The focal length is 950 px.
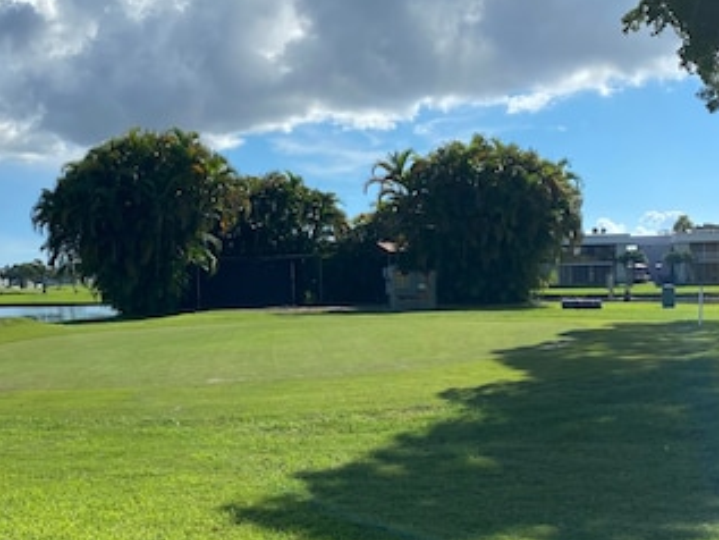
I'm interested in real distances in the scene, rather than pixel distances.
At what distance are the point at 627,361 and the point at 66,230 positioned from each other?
30542 mm

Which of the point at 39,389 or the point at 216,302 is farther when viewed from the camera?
the point at 216,302

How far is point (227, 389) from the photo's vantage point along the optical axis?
1215cm

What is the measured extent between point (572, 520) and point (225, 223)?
39.3 metres

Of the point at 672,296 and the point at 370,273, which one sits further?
the point at 370,273

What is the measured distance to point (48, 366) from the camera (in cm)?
1537

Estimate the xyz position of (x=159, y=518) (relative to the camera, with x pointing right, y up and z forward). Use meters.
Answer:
(-1.24, -1.54, 5.72)

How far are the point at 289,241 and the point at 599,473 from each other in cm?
4400

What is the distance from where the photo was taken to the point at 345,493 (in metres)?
6.54

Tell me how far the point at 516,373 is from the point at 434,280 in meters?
31.9

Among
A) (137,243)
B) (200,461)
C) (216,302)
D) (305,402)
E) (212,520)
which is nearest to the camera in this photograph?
(212,520)

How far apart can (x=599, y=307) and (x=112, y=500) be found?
31.5 m

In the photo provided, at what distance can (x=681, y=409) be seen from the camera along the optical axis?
9927mm

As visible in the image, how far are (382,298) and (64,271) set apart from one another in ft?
54.8

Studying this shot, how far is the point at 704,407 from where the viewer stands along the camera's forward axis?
33.1ft

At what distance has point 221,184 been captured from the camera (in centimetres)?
4175

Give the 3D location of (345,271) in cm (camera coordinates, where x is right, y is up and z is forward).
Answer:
(-78, -8, 5014)

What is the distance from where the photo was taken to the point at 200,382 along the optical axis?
12.9m

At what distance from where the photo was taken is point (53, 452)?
800 centimetres

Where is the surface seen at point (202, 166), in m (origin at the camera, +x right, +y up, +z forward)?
(-6.72, 4.41, 40.30)

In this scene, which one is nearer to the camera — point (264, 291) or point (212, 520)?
point (212, 520)

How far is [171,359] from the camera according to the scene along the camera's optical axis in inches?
636

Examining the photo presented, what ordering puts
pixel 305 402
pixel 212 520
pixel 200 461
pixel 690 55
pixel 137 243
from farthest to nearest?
pixel 137 243 → pixel 690 55 → pixel 305 402 → pixel 200 461 → pixel 212 520
